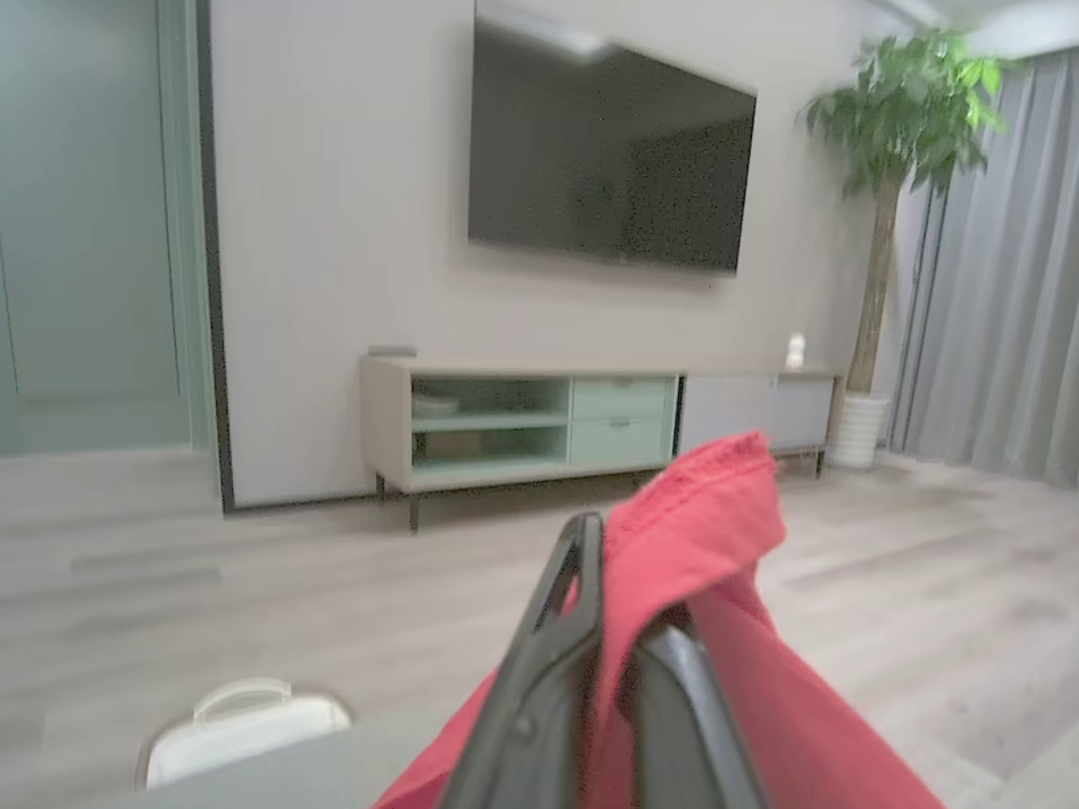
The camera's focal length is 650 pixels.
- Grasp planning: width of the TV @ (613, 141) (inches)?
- 28.1 in wide.
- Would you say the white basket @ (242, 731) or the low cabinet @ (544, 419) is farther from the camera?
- I'd go with the low cabinet.
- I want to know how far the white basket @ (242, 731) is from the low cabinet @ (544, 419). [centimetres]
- It comes to 138.8 cm.
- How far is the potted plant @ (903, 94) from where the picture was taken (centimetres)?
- Estimated at 261.3 cm.
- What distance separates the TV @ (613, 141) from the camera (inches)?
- Estimated at 89.2 in.
